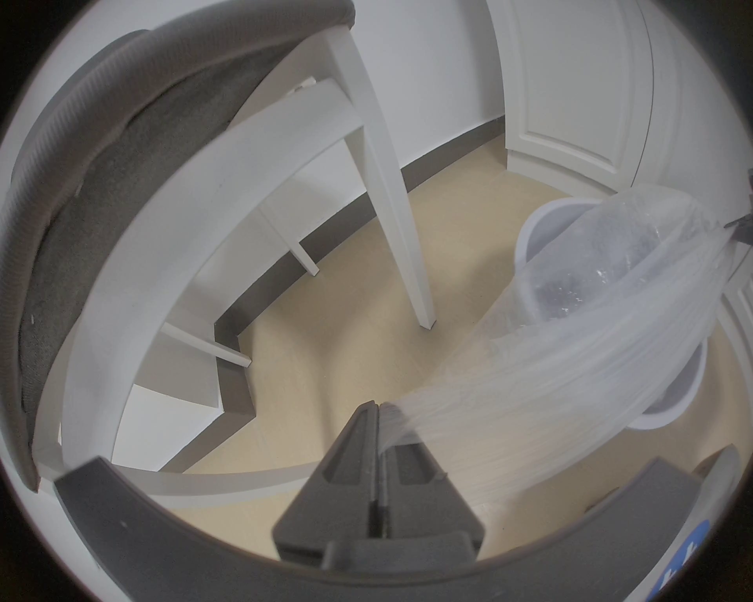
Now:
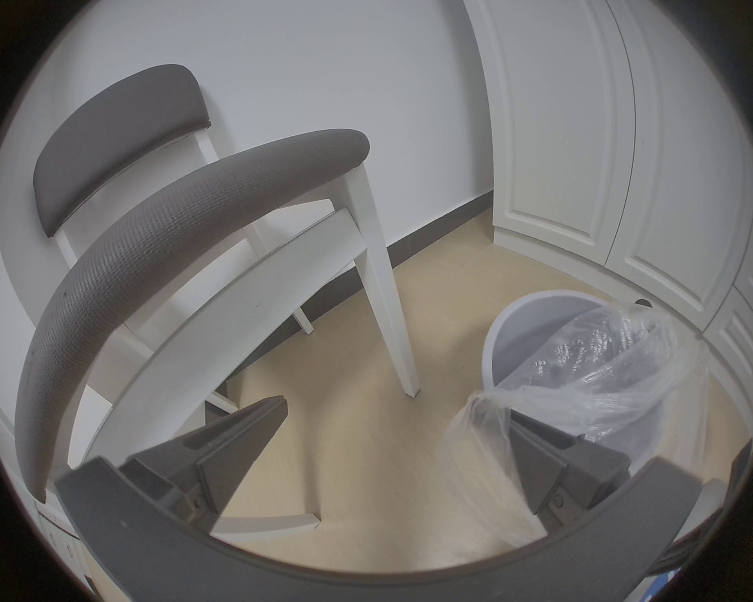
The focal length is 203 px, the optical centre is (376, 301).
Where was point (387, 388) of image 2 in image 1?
[401, 321]
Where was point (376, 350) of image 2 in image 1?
[386, 283]
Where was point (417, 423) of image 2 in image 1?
[435, 357]
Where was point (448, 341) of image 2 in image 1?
[464, 269]
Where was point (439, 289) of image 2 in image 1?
[451, 217]
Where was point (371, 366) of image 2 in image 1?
[383, 300]
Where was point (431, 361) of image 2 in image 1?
[446, 290]
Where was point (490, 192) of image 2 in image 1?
[500, 117]
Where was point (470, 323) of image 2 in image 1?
[487, 250]
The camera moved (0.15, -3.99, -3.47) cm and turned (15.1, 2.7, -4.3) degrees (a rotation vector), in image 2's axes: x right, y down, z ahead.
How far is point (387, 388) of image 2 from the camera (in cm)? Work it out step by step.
Match in image 1: (401, 321)
Lens distortion: small
With the camera's turn undone = (401, 321) rotated by (-15.1, -2.7, 4.3) degrees = (389, 379)
Shift in y = 379 - 388 = -9 px, too small to triangulate
Estimated depth: about 42.3 cm
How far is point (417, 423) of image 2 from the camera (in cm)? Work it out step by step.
Match in image 1: (435, 357)
Lens distortion: too large to triangulate
Estimated depth: about 35.4 cm
